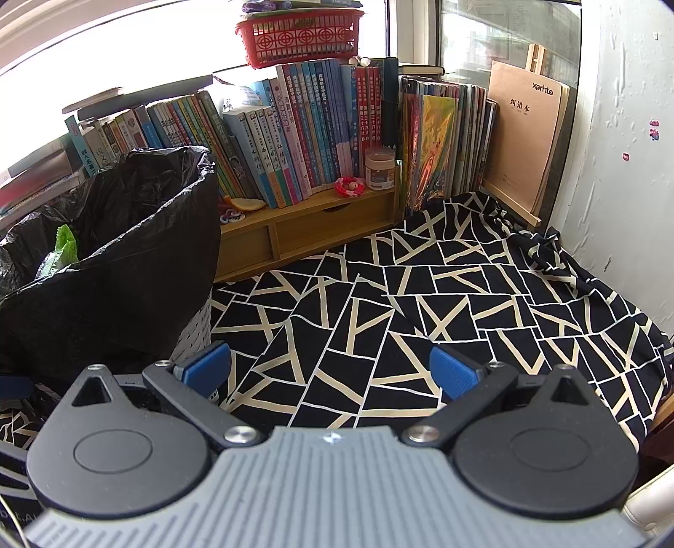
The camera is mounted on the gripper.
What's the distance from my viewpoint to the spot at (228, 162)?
I'd estimate 465 millimeters.

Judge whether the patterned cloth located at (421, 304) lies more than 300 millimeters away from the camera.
yep

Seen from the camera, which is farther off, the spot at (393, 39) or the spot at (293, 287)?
The spot at (393, 39), I'd say.

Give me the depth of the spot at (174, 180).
It's 301 millimeters away.

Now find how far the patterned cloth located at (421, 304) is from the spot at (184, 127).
roughly 441 millimeters

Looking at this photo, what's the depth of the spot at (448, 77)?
625 millimeters or so.

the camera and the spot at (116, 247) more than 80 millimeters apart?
yep

